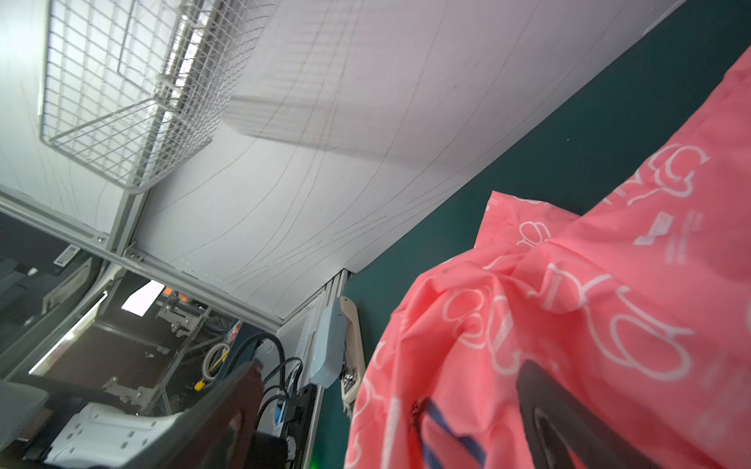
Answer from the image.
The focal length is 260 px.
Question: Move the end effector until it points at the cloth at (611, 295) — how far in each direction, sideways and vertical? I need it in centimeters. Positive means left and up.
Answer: -10.9, 0.5

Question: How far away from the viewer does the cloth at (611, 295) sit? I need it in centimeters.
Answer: 12.4

